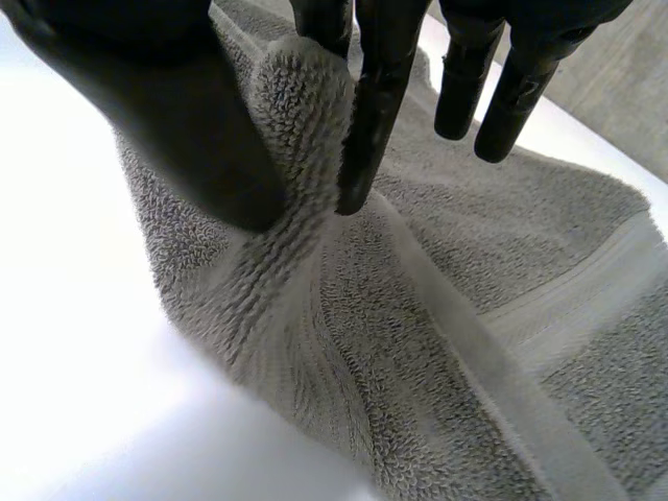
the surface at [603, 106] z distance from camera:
55.8 centimetres
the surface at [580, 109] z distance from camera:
58.1 centimetres
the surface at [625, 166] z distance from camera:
51.1 centimetres
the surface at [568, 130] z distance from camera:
52.7 centimetres
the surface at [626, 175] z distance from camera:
48.8 centimetres
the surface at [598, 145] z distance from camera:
53.1 centimetres
